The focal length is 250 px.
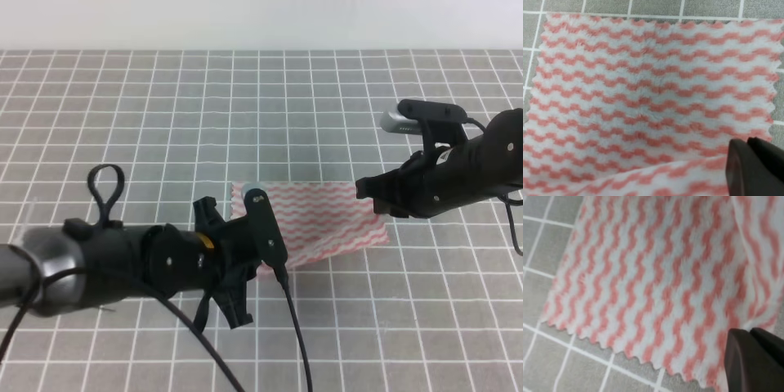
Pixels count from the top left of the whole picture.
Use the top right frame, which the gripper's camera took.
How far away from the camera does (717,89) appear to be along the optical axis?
0.20 meters

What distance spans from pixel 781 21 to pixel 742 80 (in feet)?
0.17

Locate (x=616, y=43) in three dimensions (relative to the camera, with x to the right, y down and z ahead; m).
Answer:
(-0.030, -0.055, 0.223)

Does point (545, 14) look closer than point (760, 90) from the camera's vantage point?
No

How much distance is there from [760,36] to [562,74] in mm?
173

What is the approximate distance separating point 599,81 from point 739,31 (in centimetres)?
12.4

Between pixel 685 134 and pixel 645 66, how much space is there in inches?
2.64

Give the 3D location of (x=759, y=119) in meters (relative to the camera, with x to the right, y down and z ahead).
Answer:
(0.081, 0.011, 0.184)

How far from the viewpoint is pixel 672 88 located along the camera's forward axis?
0.669 ft

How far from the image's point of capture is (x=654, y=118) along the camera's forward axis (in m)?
0.20

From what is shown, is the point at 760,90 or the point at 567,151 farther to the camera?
the point at 567,151

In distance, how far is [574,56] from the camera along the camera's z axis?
233 mm

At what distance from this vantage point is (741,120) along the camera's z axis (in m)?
0.19

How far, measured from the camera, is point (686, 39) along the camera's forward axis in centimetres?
20.7

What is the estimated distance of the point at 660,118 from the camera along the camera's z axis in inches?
7.99

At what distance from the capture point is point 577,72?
22.9 cm
